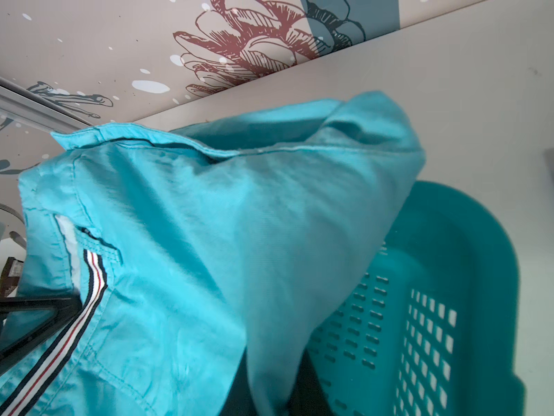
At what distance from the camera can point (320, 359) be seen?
210mm

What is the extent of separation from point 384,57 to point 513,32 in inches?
3.94

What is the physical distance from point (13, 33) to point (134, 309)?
0.418 m

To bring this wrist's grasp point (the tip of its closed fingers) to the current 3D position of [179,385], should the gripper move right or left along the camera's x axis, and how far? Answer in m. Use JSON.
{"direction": "left", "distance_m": 0.068}

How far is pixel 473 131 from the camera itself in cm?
19.7

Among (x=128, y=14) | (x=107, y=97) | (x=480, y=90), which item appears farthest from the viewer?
(x=107, y=97)

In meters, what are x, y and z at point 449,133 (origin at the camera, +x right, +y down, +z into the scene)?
(0.149, -0.060, 0.205)

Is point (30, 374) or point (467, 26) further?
point (467, 26)

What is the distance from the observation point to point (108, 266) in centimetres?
17.4

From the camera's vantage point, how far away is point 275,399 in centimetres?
6.5

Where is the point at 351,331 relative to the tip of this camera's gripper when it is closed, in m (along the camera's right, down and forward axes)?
(0.068, 0.053, 0.116)

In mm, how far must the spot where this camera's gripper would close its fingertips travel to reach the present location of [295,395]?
31

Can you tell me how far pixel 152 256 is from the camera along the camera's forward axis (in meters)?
0.150

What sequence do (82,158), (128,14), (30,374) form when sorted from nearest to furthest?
(82,158), (30,374), (128,14)

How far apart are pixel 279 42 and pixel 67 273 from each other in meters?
0.312

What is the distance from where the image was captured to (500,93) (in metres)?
0.195

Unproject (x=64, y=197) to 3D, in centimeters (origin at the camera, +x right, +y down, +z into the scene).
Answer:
(-14.6, -0.7, 15.6)

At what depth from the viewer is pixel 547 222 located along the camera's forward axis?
0.537 ft

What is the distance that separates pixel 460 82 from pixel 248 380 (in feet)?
0.885

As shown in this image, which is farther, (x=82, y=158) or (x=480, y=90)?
(x=480, y=90)

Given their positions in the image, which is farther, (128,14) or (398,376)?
(128,14)

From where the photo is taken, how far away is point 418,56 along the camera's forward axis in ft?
0.768

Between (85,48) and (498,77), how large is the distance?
49.4 cm

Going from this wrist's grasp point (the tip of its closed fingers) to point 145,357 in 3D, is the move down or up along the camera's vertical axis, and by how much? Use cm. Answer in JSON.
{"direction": "down", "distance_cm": 5.4}

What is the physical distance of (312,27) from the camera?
26.9 centimetres

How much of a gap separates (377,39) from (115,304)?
0.347m

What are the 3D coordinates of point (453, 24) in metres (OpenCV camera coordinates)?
(0.169, -0.164, 0.225)
